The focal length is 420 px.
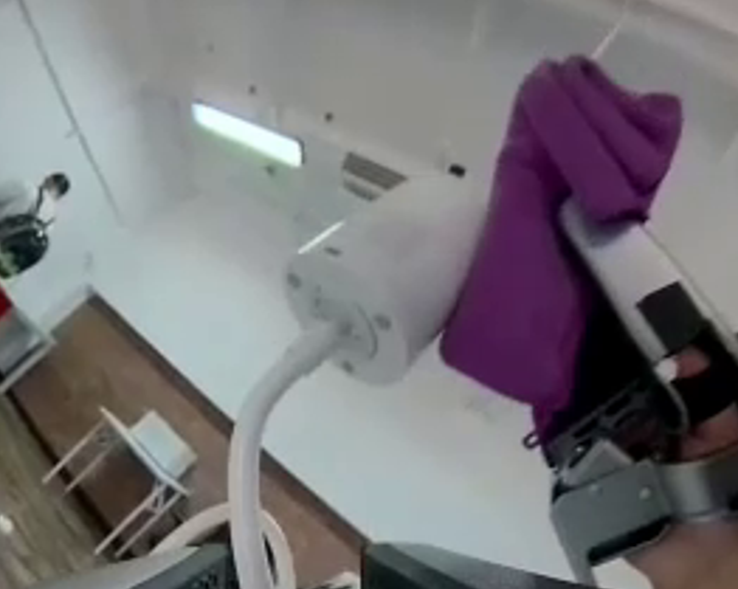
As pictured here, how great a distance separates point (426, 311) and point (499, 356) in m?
0.041

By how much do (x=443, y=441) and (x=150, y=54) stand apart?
4669 millimetres

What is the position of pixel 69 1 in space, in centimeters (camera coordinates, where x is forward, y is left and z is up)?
(281.1, 247.7, 268.2)

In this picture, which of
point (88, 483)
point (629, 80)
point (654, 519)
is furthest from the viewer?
point (88, 483)

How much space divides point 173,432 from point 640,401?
3.459m

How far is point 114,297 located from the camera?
406.8 centimetres

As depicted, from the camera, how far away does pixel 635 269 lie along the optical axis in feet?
0.556

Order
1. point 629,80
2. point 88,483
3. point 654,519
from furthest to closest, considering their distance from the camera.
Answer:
1. point 88,483
2. point 629,80
3. point 654,519

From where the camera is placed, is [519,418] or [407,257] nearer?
[407,257]

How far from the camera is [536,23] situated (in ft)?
7.298

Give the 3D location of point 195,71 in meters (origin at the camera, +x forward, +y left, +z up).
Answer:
(4.096, 1.764, 2.440)

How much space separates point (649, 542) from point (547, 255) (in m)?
0.138

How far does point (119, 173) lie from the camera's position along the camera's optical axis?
160.16 inches

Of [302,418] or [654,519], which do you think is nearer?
[654,519]

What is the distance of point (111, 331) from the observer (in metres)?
3.880

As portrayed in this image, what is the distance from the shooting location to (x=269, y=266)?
14.391 feet

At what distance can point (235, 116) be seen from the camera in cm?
327.8

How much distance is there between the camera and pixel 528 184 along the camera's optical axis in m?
0.190

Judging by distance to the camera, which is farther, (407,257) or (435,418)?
(435,418)

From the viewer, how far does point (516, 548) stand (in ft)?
9.688

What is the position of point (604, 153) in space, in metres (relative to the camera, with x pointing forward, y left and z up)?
(0.163, -0.094, 0.057)

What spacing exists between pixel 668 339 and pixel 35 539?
2.915m

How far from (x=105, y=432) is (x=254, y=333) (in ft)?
5.345
